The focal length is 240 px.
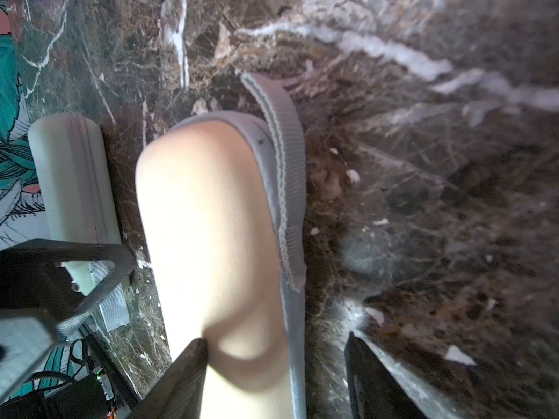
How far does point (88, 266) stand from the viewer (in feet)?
0.57

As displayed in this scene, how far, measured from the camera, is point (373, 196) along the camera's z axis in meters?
0.09

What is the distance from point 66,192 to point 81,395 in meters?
0.31

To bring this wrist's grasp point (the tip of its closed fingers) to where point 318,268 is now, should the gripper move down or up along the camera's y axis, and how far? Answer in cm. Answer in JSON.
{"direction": "up", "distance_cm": 2.7}

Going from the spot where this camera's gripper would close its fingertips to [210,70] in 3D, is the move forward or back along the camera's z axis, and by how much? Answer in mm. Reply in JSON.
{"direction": "forward", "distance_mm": 39}

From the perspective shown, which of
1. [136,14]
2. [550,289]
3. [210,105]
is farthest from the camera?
[136,14]

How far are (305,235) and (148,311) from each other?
0.688 ft

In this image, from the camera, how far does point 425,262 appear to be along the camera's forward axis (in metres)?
0.08

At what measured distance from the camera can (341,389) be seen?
0.11 m

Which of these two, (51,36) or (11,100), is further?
(11,100)

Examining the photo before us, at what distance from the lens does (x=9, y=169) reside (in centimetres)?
43.0

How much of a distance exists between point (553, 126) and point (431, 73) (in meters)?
0.03

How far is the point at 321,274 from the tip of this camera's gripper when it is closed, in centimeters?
3.4

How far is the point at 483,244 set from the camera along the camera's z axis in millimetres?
74

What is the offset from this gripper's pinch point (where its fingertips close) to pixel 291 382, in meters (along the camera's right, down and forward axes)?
(0.002, 0.014, 0.003)

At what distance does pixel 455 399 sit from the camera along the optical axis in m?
0.09

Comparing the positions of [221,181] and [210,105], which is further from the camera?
[210,105]

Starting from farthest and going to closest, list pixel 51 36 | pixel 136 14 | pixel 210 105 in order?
pixel 51 36
pixel 136 14
pixel 210 105

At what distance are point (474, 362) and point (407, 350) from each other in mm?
20

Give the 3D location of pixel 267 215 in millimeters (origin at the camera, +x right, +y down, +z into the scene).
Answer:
(-4, 2, 84)

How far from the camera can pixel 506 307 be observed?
7.3cm

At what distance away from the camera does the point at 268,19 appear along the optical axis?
0.349 ft

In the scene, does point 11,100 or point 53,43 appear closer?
point 53,43

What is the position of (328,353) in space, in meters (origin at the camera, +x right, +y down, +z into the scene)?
(0.024, 0.066, 0.114)

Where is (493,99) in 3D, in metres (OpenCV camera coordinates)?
(0.060, -0.029, 0.069)

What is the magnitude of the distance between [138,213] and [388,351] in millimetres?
216
